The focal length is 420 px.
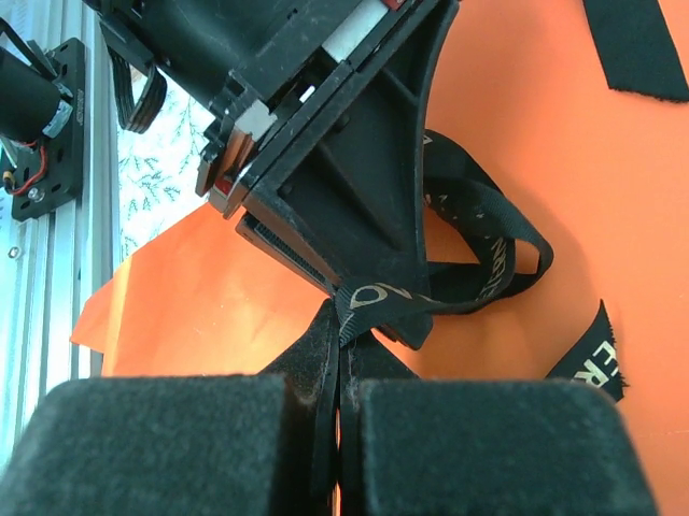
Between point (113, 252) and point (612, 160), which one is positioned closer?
point (612, 160)

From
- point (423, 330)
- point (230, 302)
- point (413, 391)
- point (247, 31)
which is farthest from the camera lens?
point (230, 302)

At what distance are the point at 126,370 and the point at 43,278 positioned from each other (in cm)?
18.5

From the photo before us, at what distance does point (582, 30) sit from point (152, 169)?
11.51 inches

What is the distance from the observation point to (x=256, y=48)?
120 millimetres

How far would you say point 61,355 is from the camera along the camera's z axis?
29.5cm

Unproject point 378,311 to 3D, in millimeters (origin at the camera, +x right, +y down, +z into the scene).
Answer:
(8, 15, 114)

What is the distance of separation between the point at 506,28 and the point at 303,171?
0.150 m

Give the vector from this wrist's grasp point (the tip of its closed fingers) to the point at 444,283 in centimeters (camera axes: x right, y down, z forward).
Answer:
(4.2, -0.8, 2.7)

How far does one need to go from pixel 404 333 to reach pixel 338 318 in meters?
0.036

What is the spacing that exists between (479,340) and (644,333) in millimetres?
56

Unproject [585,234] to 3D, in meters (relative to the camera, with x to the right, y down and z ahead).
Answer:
(0.094, -0.008, 0.166)

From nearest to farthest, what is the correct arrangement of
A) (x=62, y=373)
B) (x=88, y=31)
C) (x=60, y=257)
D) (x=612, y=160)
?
1. (x=612, y=160)
2. (x=62, y=373)
3. (x=60, y=257)
4. (x=88, y=31)

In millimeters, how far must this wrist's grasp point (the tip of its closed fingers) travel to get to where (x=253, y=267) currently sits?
79

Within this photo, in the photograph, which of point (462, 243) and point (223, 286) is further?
point (223, 286)

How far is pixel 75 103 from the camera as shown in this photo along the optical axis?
0.385m

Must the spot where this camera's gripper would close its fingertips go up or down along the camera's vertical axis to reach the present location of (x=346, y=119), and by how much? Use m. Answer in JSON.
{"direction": "up", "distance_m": 0.061}

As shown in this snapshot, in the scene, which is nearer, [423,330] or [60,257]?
[423,330]

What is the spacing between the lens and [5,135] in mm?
363

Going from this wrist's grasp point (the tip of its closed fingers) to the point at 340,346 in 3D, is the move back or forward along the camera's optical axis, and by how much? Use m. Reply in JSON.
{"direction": "back", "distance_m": 0.049}

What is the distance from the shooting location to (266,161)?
0.363ft

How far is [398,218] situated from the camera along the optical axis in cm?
14.2

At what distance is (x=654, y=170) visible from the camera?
161mm

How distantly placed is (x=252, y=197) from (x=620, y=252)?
137 millimetres

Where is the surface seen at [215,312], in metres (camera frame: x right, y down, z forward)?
(-0.065, 0.028, 0.210)

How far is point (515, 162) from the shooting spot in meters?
0.187

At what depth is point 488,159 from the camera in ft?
0.634
